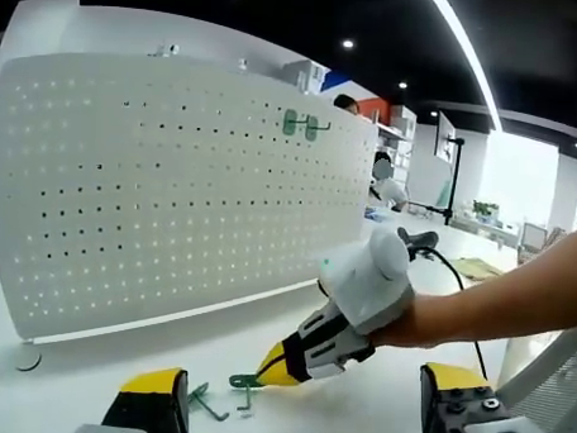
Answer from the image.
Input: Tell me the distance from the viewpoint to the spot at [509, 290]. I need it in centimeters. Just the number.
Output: 18.0
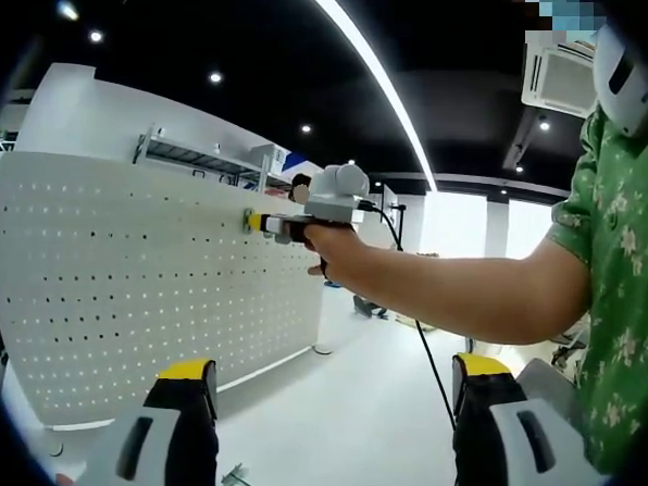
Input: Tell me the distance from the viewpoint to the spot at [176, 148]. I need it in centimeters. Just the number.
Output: 179.4
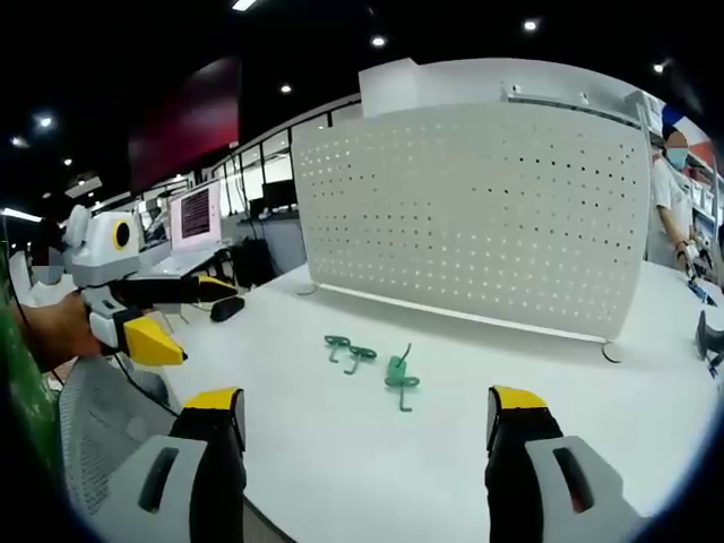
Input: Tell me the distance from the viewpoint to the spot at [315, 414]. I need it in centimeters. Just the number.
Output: 25.6
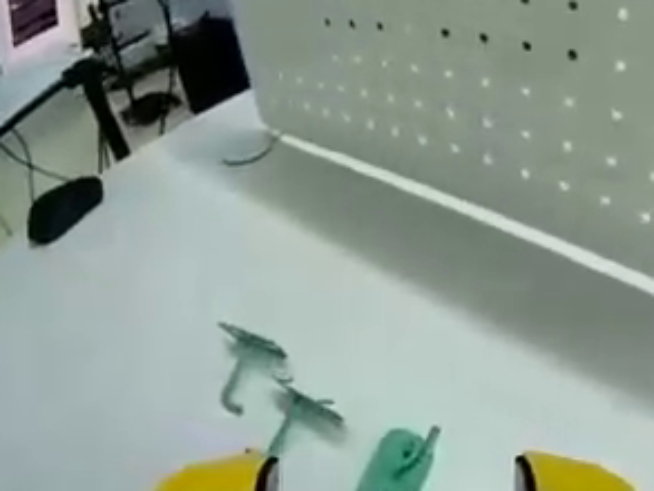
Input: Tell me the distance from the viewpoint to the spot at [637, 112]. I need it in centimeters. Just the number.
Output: 17.8
